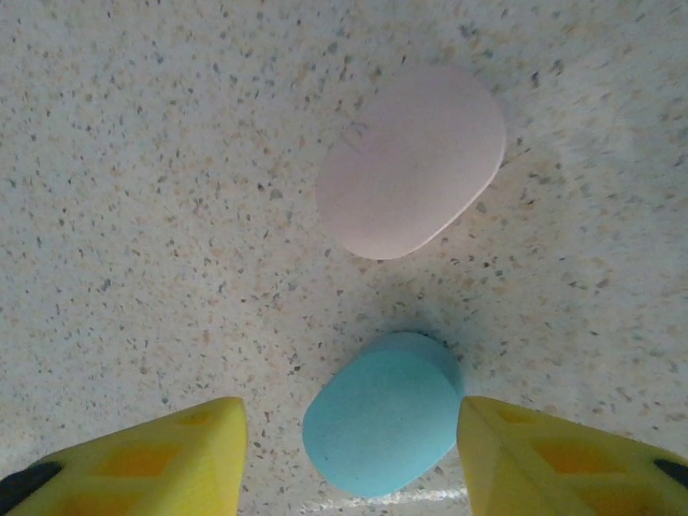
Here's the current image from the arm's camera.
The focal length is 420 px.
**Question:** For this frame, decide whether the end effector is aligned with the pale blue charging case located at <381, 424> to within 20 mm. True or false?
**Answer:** false

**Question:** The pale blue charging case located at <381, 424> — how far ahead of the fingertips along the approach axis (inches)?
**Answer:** about 1.0 in

